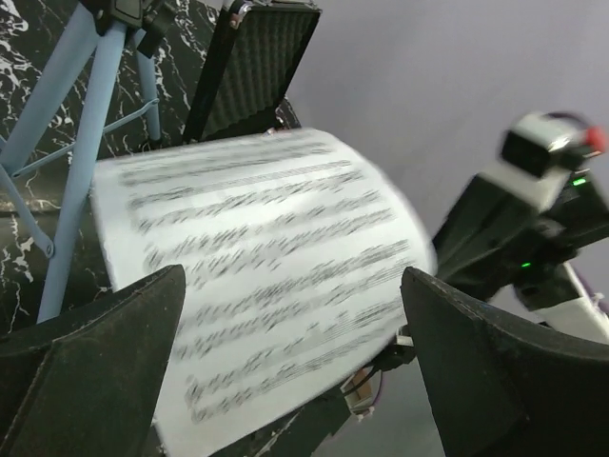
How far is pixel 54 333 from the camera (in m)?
0.079

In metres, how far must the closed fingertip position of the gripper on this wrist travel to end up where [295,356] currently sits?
0.111

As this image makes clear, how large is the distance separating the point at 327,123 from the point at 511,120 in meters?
0.393

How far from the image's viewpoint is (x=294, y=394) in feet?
0.791

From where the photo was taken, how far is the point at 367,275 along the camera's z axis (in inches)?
10.26

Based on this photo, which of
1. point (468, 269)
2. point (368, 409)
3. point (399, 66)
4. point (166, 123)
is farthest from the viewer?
point (399, 66)

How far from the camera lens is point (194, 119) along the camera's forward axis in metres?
0.493

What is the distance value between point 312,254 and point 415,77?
65.6 centimetres

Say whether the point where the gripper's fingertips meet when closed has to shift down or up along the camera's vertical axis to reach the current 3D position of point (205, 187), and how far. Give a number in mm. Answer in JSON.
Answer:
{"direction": "up", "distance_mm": 49}

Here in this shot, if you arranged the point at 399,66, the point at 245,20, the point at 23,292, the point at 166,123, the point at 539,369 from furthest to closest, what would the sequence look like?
the point at 399,66
the point at 166,123
the point at 245,20
the point at 23,292
the point at 539,369

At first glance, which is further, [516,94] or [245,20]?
[516,94]

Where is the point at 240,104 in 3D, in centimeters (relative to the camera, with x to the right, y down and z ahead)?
(-9.3, -20.7, 60.6)

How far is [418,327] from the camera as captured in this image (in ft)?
0.427

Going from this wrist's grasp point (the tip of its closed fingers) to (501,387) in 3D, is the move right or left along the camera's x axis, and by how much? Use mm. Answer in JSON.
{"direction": "right", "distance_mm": 45}

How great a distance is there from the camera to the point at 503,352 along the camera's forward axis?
0.077 metres

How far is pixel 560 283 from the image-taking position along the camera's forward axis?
38.6cm

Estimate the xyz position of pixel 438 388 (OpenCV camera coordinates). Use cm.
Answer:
(4.3, 4.8, 11.2)

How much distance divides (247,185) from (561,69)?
0.644 metres

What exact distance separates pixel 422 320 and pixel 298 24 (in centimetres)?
60.4

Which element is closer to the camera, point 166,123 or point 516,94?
point 166,123

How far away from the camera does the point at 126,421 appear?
9.9 cm

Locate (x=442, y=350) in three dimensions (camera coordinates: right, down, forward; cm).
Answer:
(4.3, 3.5, 10.9)

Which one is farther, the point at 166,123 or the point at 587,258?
the point at 587,258

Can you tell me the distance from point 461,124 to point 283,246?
62.4 cm

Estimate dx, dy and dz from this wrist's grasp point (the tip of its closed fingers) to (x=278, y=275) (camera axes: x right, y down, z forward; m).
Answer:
(-0.011, 0.010, 0.093)

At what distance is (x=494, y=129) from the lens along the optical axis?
0.696m

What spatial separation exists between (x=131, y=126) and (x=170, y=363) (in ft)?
1.335
